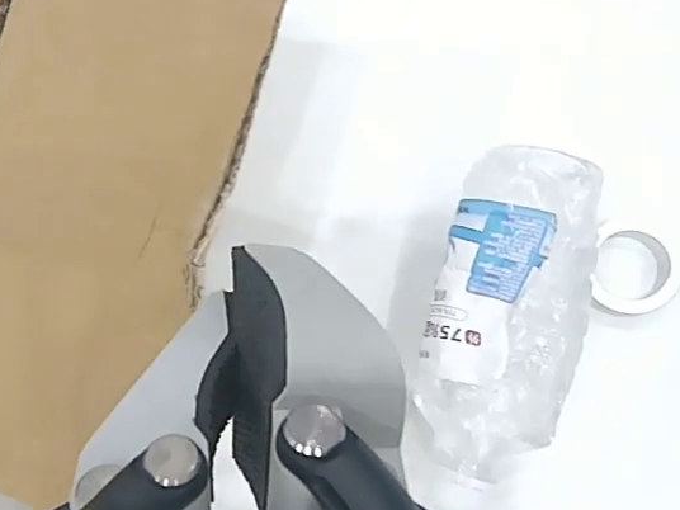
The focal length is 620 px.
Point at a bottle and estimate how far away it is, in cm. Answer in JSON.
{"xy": [505, 329], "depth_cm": 28.6}
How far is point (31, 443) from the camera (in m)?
0.204
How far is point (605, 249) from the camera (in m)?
0.324
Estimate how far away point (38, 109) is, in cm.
21.8
